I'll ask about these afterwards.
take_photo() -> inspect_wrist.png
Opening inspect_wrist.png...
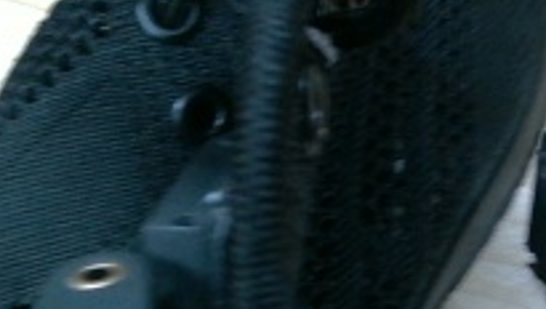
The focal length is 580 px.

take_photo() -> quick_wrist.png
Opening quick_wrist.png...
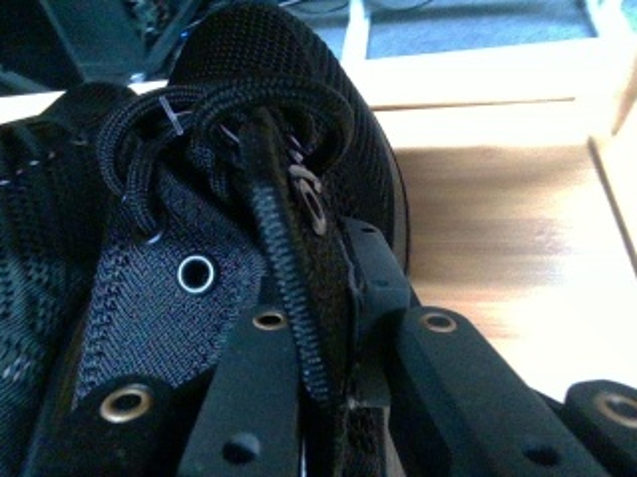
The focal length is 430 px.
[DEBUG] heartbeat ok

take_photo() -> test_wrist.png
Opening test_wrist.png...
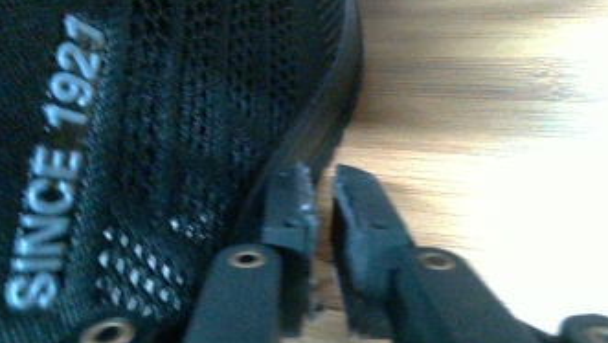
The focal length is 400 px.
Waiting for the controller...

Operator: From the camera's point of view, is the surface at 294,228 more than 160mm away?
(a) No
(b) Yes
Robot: a
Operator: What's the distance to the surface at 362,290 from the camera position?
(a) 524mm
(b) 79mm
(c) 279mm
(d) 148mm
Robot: b
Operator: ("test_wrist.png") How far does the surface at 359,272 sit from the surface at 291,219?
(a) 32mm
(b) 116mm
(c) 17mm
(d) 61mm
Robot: c
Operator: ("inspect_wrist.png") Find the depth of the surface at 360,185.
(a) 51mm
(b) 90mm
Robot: b
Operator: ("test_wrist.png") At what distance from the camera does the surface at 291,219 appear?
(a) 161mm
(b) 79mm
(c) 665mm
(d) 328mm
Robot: b
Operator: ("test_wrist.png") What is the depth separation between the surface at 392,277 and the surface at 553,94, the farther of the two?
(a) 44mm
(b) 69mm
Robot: b
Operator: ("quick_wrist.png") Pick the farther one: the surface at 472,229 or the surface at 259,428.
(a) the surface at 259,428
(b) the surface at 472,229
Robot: b
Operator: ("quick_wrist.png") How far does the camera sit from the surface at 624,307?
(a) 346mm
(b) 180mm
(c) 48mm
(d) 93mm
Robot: b
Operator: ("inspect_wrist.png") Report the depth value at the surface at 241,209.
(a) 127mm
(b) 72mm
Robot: b
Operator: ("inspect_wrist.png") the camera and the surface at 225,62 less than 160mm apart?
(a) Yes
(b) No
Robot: a
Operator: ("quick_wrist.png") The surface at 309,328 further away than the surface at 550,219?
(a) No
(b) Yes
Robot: a
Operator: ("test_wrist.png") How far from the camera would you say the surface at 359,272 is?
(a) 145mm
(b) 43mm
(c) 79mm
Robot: c
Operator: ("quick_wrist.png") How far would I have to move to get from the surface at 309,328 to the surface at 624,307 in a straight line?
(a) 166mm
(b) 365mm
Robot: a
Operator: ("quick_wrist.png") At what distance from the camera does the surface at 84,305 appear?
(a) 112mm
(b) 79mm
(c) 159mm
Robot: c
